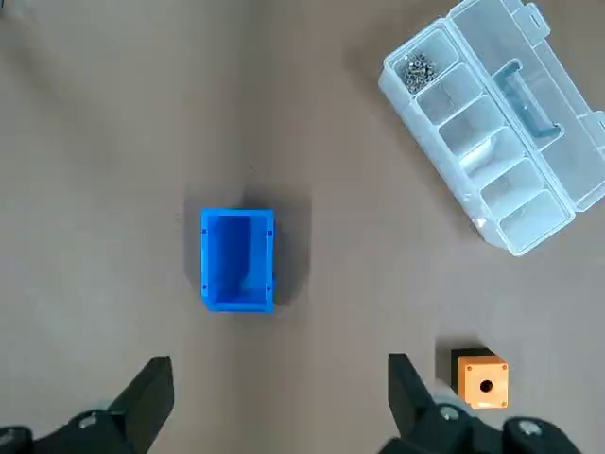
Measured from the camera, the blue storage box @ (236, 258) is 0.65 m away.
The estimated depth of point (329, 222) from the camera is 0.64 m.
From where the picture was taken, point (295, 17) is about 0.61 m away.
The range from the camera to point (317, 129) is 0.63 m.
A straight line from point (35, 130) to the blue storage box @ (236, 258) would be 0.42 m long.
Measured from the camera, point (420, 171) is 0.63 m away.
